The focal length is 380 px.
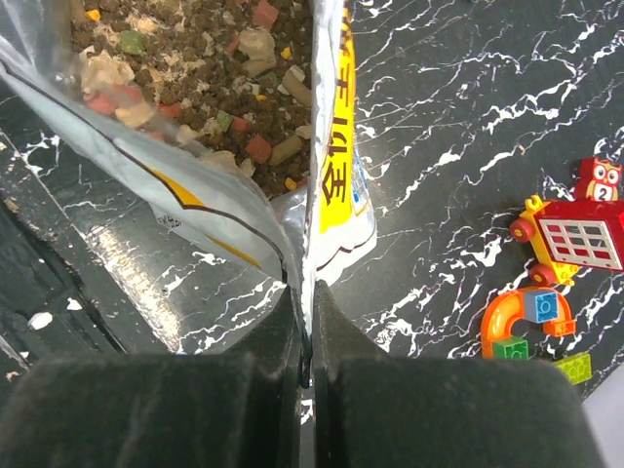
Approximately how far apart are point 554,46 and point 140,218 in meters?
0.519

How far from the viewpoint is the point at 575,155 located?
1.591 feet

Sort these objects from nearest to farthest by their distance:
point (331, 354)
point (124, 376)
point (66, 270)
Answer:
point (124, 376) → point (331, 354) → point (66, 270)

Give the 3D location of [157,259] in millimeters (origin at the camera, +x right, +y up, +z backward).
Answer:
(-143, -20, -352)

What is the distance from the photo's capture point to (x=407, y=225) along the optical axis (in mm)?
421

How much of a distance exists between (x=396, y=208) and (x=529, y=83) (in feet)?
0.773

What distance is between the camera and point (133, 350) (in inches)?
13.88

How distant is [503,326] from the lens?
17.68 inches

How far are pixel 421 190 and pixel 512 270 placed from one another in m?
0.160

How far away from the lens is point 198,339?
0.366m

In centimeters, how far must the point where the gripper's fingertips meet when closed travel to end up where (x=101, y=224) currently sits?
26.6

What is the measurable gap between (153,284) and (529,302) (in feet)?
1.341

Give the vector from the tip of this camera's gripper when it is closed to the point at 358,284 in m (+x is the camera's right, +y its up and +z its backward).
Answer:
(0.050, -0.030, -0.260)

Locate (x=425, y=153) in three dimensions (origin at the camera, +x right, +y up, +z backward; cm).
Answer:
(12.5, 9.4, -42.3)

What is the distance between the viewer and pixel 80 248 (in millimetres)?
338

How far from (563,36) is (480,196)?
233 millimetres

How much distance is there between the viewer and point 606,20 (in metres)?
0.488

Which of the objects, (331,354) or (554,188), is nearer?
(331,354)

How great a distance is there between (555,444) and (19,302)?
0.402 m

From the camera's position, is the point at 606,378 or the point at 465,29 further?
the point at 606,378

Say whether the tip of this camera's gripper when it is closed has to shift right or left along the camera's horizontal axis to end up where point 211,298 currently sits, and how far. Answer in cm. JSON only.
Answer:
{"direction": "left", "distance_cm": 9.6}

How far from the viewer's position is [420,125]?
1.378 ft

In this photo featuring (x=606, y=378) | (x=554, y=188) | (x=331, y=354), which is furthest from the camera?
(x=606, y=378)

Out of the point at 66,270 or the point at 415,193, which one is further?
the point at 415,193

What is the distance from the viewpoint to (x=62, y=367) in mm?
33

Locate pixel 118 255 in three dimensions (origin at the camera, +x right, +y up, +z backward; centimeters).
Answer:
(-17.5, -1.6, -34.3)

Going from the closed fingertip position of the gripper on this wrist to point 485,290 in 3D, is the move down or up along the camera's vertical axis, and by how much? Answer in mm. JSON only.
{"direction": "down", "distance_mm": 43}
